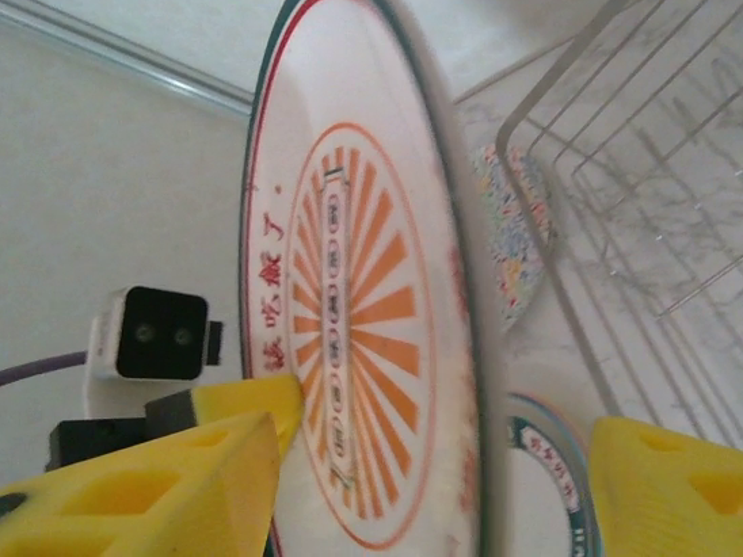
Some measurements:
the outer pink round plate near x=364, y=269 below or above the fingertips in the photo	above
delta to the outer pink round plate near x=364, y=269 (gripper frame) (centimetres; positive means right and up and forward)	-1.7, +1.0, +4.5
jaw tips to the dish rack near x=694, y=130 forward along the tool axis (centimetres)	37.2
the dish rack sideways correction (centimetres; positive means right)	+21.6
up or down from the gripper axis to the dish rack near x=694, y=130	down
